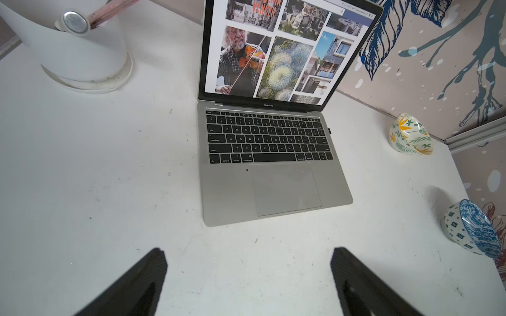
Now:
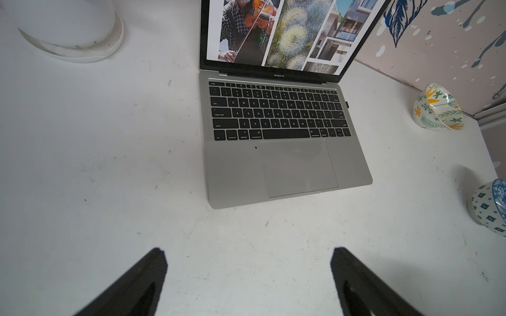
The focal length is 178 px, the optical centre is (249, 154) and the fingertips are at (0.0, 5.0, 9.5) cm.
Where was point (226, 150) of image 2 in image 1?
[220, 172]
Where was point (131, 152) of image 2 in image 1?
[134, 174]
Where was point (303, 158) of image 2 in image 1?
[289, 179]
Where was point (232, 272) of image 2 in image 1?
[223, 287]
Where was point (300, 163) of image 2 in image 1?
[287, 184]
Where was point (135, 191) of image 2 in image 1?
[135, 210]
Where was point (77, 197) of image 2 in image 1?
[82, 215]
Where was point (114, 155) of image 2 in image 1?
[118, 177]
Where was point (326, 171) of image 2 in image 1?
[311, 191]
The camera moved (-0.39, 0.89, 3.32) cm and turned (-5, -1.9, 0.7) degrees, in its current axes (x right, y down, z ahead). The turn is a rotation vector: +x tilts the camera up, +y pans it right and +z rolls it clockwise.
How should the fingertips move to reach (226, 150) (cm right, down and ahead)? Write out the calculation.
Same point in image 1: (220, 172)
Lens distortion: small
Without the rotation = (220, 172) rotated by (5, 1.9, -0.7) degrees = (226, 157)
Disparity in y = 157 − 150 = 7 px, too small to triangulate
Depth ≈ 27.5 cm
Right of the camera = (x − centre x) × depth ÷ focal length = (226 − 249) × 27.5 ÷ 178 = -3.6 cm
Down from the camera = (y − centre y) × depth ÷ focal length = (150 − 154) × 27.5 ÷ 178 = -0.6 cm
Offset = (right, down, depth) − fingertips = (-3.6, -0.6, 27.5) − (0.0, 5.0, 9.5) = (-3.6, -5.6, 18.0) cm
Is that point where the fingertips would close? no
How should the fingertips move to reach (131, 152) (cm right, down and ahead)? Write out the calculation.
Same point in image 1: (134, 174)
Lens distortion: small
Without the rotation = (134, 174) rotated by (5, 1.9, -0.7) degrees = (143, 159)
Disparity in x = 143 − 131 = 12 px
Pixels from centre = 143 − 249 = -106 px
Depth = (focal length × move right − pixels from centre × move ahead) ÷ disparity = (178 × (-0.39) − (-106) × 3.32) ÷ 12 = (-69.42 − (-351.92)) ÷ 12 = 282.5 ÷ 12 = 23.5 cm
Right of the camera = (x − centre x) × depth ÷ focal length = (131 − 249) × 23.5 ÷ 178 = -15.6 cm
Down from the camera = (y − centre y) × depth ÷ focal length = (152 − 154) × 23.5 ÷ 178 = -0.3 cm
Offset = (right, down, depth) − fingertips = (-15.6, -0.3, 23.5) − (0.0, 5.0, 9.5) = (-15.6, -5.3, 14.0) cm
Is that point where the fingertips would close? no
